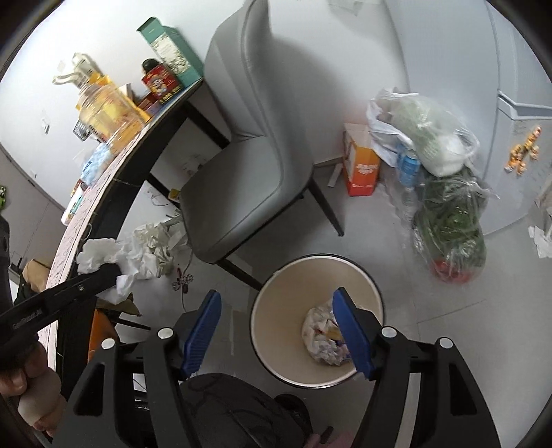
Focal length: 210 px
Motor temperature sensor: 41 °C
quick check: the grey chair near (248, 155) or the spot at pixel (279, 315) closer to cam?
the spot at pixel (279, 315)
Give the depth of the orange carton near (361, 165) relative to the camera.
around 743 mm
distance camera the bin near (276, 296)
around 430 mm
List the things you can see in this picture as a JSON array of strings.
["chair", "table", "round bin", "orange box", "plastic bags", "bottle with a pump top", "tiled floor", "white wall", "black gripper fingers"]
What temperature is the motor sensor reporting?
41 °C
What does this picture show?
It shows a room corner seen from above a robot gripper, with a chair beside a cluttered table and several items standing on a grey tiled floor.
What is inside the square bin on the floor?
The bin is round, not square, and it holds some crumpled rubbish.
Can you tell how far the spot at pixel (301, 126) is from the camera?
around 477 mm
